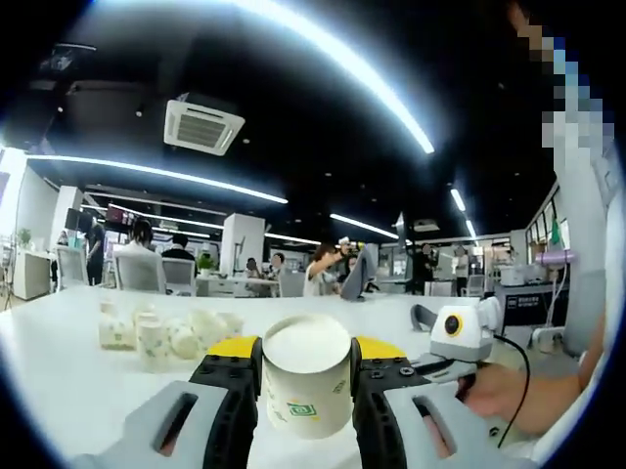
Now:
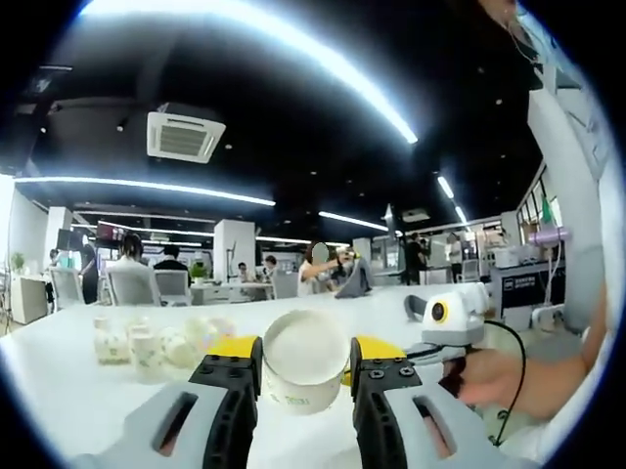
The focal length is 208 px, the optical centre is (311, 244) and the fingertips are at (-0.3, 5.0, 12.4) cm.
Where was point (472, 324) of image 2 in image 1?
[485, 341]
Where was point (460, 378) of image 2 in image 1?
[466, 392]
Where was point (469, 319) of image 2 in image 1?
[482, 335]
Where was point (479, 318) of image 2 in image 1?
[490, 334]
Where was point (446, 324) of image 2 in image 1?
[459, 338]
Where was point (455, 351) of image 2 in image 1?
[467, 367]
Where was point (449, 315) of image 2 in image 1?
[463, 329]
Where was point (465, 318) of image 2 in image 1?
[479, 333]
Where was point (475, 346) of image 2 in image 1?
[484, 360]
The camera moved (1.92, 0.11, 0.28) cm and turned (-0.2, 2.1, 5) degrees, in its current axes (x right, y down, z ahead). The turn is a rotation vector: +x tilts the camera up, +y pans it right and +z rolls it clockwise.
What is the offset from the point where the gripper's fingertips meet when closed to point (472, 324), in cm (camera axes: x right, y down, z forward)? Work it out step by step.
Match in image 1: (485, 341)
Lens distortion: too large to triangulate
Estimated depth ≈ 16.6 cm
Right of the camera ≈ 18.1 cm
Down from the camera ≈ 8.9 cm
From the fingertips = (right, down, depth) - fingertips = (18.1, 8.9, 16.6) - (-0.3, 5.0, 12.4) = (18.4, 3.9, 4.2) cm
Between the fingers? no
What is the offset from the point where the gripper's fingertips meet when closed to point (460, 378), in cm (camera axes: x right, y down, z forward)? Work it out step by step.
Match in image 1: (466, 392)
Lens distortion: too large to triangulate
Estimated depth ≈ 14.3 cm
Right of the camera ≈ 16.0 cm
Down from the camera ≈ 14.3 cm
From the fingertips = (right, down, depth) - fingertips = (16.0, 14.3, 14.3) - (-0.3, 5.0, 12.4) = (16.3, 9.3, 1.9) cm
Between the fingers? no
